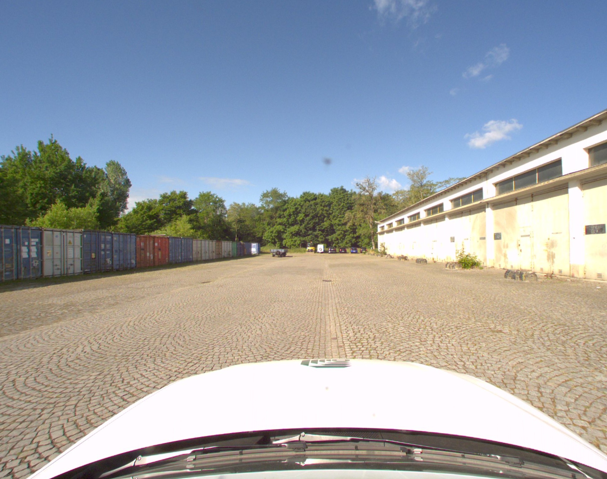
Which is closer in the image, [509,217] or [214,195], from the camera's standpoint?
[509,217]

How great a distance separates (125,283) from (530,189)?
19.2m

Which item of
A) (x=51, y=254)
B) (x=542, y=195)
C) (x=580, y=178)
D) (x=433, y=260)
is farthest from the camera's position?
(x=433, y=260)

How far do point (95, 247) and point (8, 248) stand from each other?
16.8 feet

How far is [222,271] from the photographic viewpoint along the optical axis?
21407 mm

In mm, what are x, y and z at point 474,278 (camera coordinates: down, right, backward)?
(1610, 7183, -12127)

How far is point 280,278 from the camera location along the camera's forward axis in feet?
50.2

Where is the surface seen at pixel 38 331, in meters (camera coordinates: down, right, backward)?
(1.82, -5.29, -6.31)

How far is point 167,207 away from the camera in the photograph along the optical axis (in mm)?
63942

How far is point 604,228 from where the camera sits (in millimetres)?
9754

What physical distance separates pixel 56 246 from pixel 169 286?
8.04m

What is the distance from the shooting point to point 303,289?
11.2 m

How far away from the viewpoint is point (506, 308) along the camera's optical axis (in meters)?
6.36

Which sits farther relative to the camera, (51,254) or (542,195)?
(51,254)

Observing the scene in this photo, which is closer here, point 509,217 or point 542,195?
point 542,195

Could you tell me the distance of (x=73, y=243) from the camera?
17.7 meters

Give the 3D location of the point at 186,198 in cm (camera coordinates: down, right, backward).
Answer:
(-853, -2473, -6566)

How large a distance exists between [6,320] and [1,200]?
33.7 metres

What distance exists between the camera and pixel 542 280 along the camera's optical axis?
10407 millimetres

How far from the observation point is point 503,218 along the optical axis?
51.4 feet

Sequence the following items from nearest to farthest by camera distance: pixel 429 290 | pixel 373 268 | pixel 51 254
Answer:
pixel 429 290 → pixel 51 254 → pixel 373 268

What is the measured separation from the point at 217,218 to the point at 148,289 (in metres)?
69.2

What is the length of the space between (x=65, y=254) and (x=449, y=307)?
19315 millimetres
